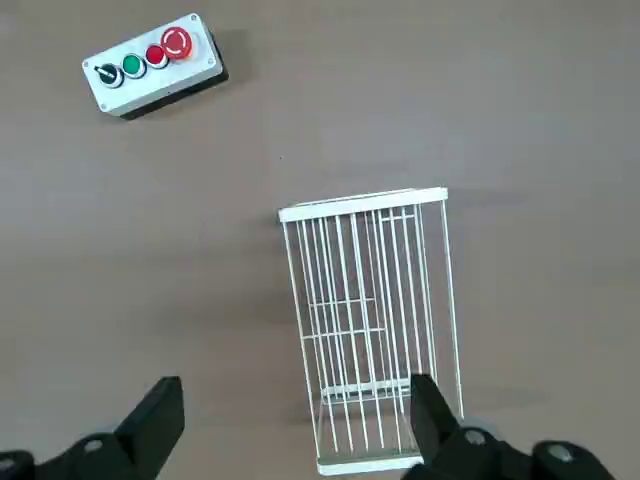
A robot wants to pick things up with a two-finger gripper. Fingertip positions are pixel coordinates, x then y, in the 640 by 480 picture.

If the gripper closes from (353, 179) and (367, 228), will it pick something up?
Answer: Yes

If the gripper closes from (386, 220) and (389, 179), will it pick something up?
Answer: Yes

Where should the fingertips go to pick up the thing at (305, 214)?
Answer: [[358, 188], [362, 219]]

